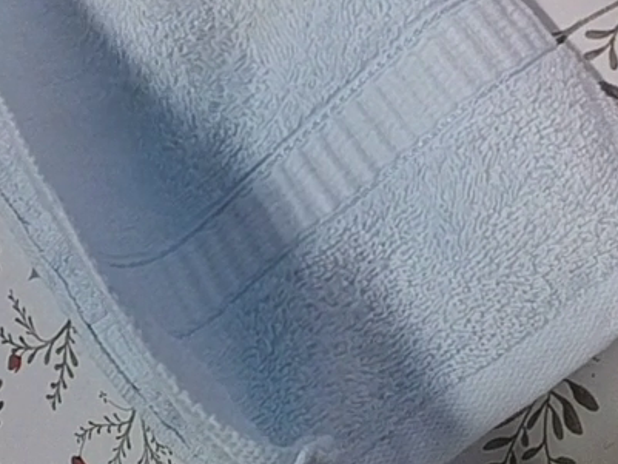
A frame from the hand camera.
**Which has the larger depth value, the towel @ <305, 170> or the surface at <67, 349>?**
surface at <67, 349>

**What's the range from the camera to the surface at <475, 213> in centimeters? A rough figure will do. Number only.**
12

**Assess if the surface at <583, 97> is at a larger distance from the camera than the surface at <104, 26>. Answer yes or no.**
no

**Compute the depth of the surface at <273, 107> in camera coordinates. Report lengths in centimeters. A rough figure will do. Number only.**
14

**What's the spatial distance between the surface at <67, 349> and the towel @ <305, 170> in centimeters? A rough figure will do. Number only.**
10

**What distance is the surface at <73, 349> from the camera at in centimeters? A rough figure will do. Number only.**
16

